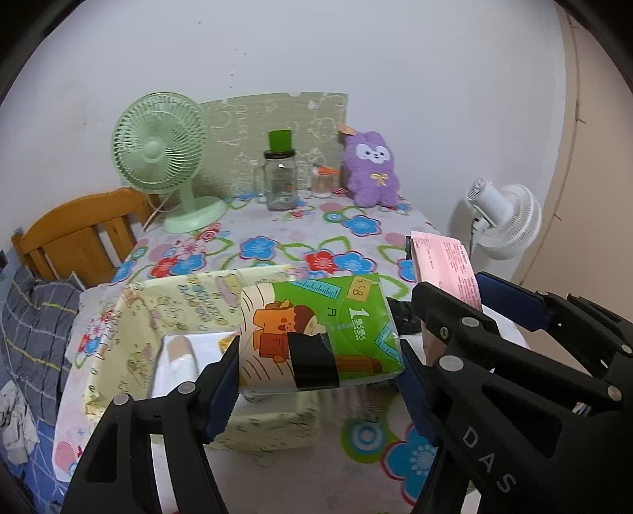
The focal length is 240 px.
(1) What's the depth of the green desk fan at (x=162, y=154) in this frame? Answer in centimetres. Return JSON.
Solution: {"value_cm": 34.0}
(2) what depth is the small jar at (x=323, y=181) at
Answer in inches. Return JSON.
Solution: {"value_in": 23.2}
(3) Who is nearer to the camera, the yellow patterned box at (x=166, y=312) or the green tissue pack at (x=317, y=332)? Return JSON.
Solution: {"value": "green tissue pack"}
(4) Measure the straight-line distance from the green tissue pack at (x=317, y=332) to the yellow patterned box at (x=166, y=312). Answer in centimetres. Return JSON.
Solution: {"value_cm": 22.6}
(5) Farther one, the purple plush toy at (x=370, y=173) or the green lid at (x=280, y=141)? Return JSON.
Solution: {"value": "purple plush toy"}
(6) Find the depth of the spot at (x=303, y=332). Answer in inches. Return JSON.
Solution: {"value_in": 4.2}
